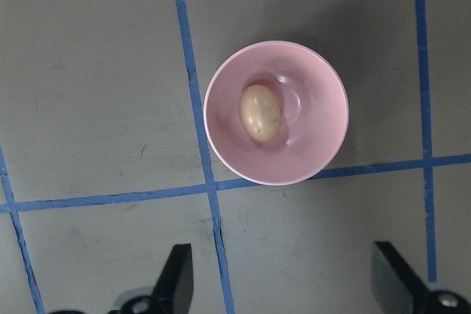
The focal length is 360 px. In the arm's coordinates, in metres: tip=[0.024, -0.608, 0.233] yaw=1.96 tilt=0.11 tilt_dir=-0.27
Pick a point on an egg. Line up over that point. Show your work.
Egg: pixel (260, 111)
Spot straight below the gripper: (277, 142)
Gap right in the image ≈ -0.016 m
Gap up in the image ≈ 0.037 m
Image right, in the arm's axes = (cos(yaw), sin(yaw)) = (cos(1.96), sin(1.96)) = (-0.379, 0.925)
Image up, in the arm's axes = (-sin(yaw), cos(yaw)) = (-0.925, -0.379)
Move = gap right × image right + gap up × image up = -0.016 × (-0.379, 0.925) + 0.037 × (-0.925, -0.379) = (-0.028, -0.029) m
New position = tip + move = (0.024, -0.608) + (-0.028, -0.029) = (-0.004, -0.637) m
Length of the move = √((-0.028)² + (-0.029)²) = 0.040 m
Lined up before moving (within 0.02 m)? 0.040 ≥ 0.02, so no
